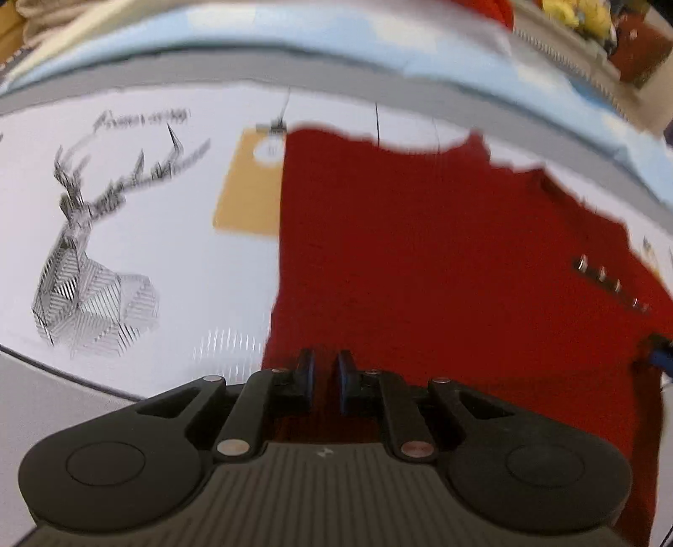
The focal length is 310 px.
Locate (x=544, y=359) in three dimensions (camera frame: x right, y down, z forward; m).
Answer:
(0.157, 0.057, 0.184)

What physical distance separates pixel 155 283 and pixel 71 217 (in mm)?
115

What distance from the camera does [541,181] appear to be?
0.859 ft

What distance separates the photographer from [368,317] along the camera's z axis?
0.182m

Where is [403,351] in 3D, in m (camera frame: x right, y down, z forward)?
(0.044, 0.041, 0.177)

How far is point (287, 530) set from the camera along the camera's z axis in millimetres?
39

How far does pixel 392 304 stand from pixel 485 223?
112mm

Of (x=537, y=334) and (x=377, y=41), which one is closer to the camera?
(x=537, y=334)

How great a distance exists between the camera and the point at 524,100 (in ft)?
1.202

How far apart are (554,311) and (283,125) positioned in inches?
11.29

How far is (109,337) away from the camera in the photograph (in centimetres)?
16.7

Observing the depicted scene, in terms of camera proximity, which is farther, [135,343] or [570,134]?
[570,134]

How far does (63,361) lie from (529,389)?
320mm

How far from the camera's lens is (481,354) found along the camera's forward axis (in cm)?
18.3

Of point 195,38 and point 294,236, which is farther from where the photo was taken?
point 195,38

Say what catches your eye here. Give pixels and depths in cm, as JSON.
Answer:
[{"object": "grey deer drawing", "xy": [84, 252], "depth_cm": 18.5}, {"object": "red knit", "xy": [441, 252], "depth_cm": 20.8}, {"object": "white printed mat", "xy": [168, 261], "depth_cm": 19.5}]

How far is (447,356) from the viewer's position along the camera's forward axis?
0.180 metres

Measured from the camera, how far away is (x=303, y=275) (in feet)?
0.625
